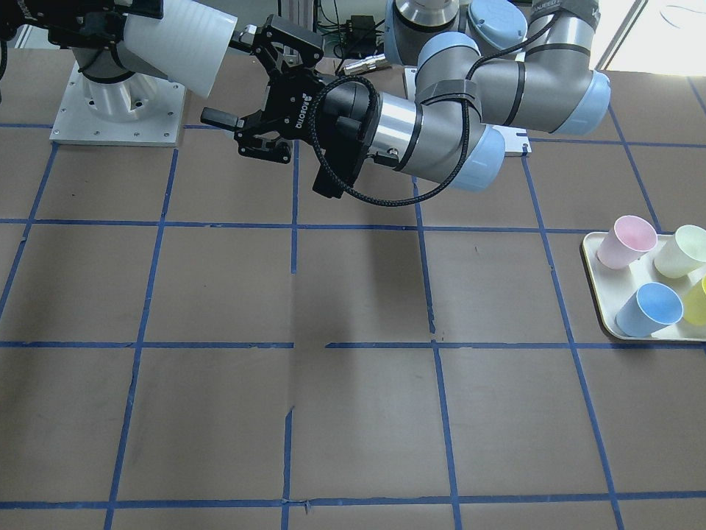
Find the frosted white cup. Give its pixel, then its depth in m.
(187, 46), 0.448 m
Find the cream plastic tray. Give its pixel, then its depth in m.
(637, 302), 0.843 m
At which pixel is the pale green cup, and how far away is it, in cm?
(691, 246), 93.3 cm
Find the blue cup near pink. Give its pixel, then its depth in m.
(654, 305), 0.876 m
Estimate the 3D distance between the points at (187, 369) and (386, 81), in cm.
77.3
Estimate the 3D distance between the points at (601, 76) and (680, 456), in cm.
59.2
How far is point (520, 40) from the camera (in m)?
0.942
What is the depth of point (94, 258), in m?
0.913
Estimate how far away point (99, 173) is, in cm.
100.8
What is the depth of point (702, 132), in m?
1.147
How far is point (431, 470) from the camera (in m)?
0.765
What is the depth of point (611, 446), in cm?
79.6
